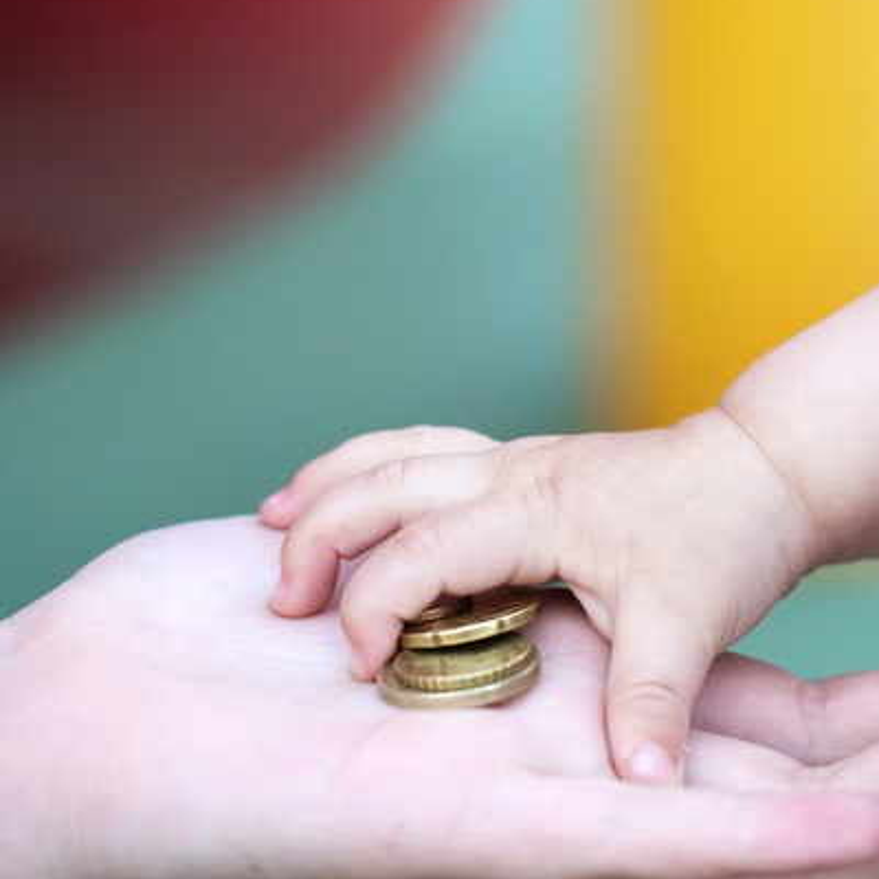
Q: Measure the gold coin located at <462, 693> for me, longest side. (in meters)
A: 0.023 meters
